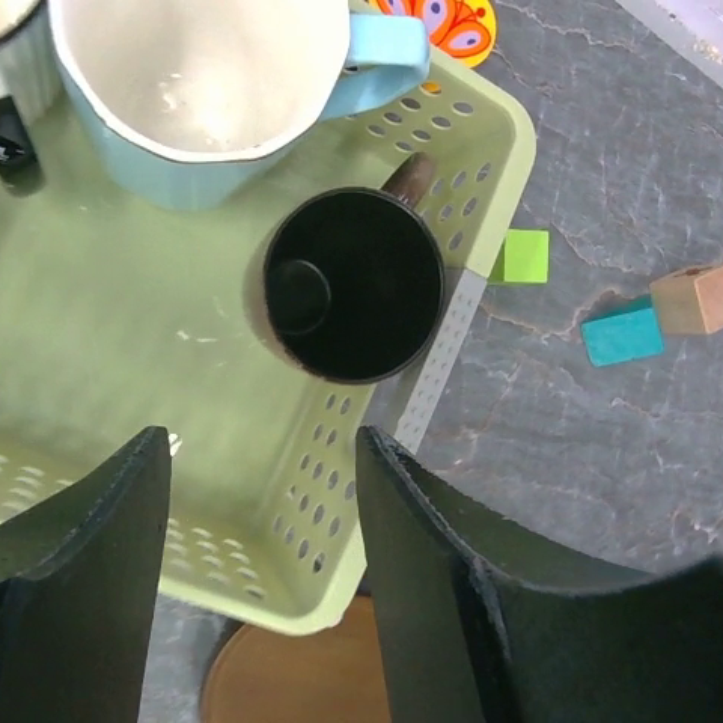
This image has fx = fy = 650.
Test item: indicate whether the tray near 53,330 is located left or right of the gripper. left
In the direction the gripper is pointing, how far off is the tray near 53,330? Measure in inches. 4.1
